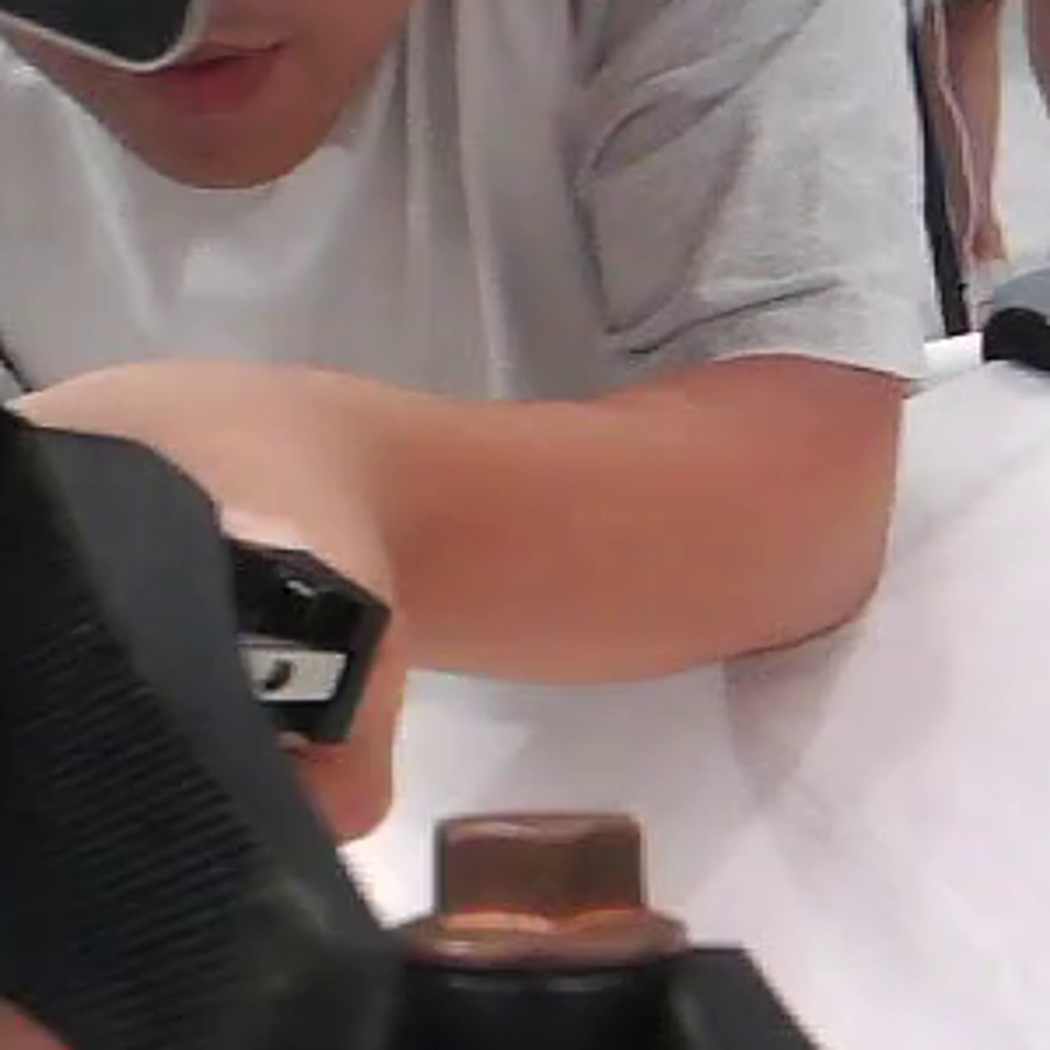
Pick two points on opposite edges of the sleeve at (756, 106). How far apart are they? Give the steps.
True span ~ 10.6 cm
Endpoints: (582, 106), (915, 106)
Span in pixels = 915 - 582 = 333 px
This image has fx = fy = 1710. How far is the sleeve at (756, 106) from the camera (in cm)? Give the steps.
Distance = focal length * true span / span in pixels = 1710 * 10.6 / 333 = 54.4 cm
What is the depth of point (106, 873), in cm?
15.0
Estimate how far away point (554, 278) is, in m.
0.609
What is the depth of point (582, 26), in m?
0.550
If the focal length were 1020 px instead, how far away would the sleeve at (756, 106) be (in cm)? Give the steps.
Distance = focal length * true span / span in pixels = 1020 * 10.6 / 333 = 32.5 cm
